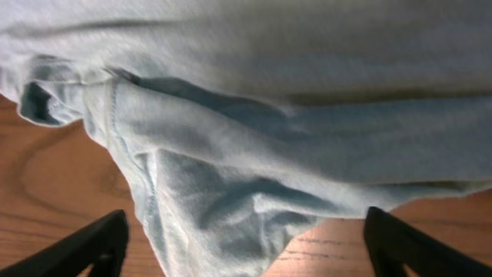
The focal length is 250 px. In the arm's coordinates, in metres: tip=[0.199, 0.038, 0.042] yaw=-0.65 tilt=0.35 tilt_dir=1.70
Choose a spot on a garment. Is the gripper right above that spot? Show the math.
Garment: at (247, 108)
Going straight down, the gripper lands at: (262, 189)
Gap right in the picture ≈ -0.011 m
Gap up in the picture ≈ 0.042 m
Picture right, in the arm's axes = (cos(yaw), sin(yaw)) = (cos(-0.65), sin(-0.65)) = (0.796, -0.605)
Picture up, in the arm's axes = (-sin(yaw), cos(yaw)) = (0.605, 0.796)
Move = gap right · picture right + gap up · picture up = -0.011 · (0.796, -0.605) + 0.042 · (0.605, 0.796) = (0.017, 0.040) m
Target = tip + move = (0.199, 0.038) + (0.017, 0.040) = (0.216, 0.078) m
Length of the move = √(0.017² + 0.040²) = 0.043 m
Lined up (within 0.02 m)? 0.043 ≥ 0.02, so no
